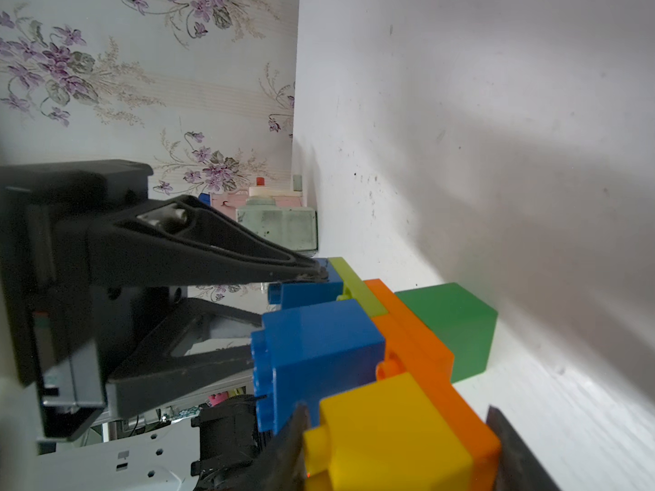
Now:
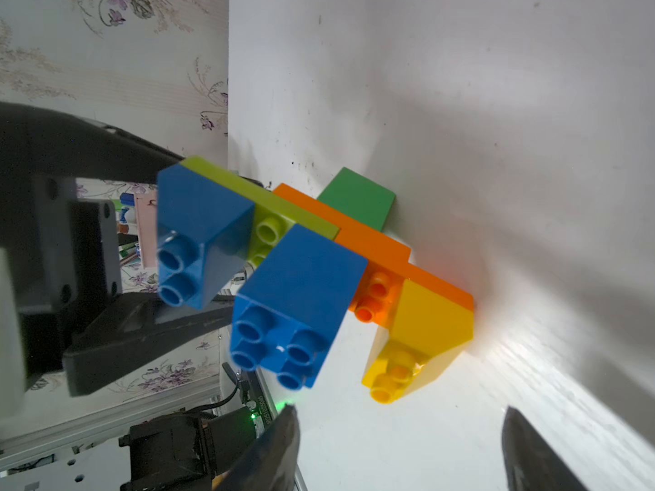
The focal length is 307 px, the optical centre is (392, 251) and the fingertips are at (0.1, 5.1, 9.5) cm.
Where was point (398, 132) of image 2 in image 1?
[477, 158]
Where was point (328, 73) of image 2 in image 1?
[397, 85]
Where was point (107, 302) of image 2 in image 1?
[167, 310]
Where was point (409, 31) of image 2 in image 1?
[496, 42]
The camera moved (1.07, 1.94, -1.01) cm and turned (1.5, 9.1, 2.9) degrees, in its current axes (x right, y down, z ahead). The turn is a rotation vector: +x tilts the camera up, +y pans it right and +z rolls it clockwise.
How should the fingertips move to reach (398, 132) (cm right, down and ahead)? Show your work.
Same point in image 1: (477, 158)
Lens distortion: small
Without the rotation = (477, 158) rotated by (-1.5, -9.1, -2.9) degrees = (422, 166)
Shift in y = 166 - 132 = 34 px
Pixels from centre = 166 - 251 = -85 px
Depth = (focal length · move down - pixels from centre · move ahead) / shift = (307 · 1.94 - (-85) · (-1.01)) / 34 = (595.58 - 85.85) / 34 = 509.73 / 34 = 15.0 cm
Right of the camera ≈ 0.3 cm
Down from the camera ≈ -5.4 cm
Offset = (right, down, depth) - fingertips = (0.3, -5.4, 15.0) - (0.1, 5.1, 9.5) = (0.2, -10.5, 5.5) cm
Between the fingers? no
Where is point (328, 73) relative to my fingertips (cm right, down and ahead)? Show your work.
Same point in image 1: (397, 85)
Lens distortion: small
Without the rotation = (397, 85) rotated by (-1.5, -9.1, -2.9) degrees = (340, 95)
Shift in y = 95 - 73 = 22 px
Pixels from centre = 95 - 251 = -156 px
Depth = (focal length · move down - pixels from centre · move ahead) / shift = (307 · 1.94 - (-156) · (-1.01)) / 22 = (595.58 - 157.56) / 22 = 438.02 / 22 = 19.9 cm
Right of the camera ≈ -4.2 cm
Down from the camera ≈ -10.8 cm
Offset = (right, down, depth) - fingertips = (-4.2, -10.8, 19.9) - (0.1, 5.1, 9.5) = (-4.3, -15.9, 10.4) cm
Between the fingers? no
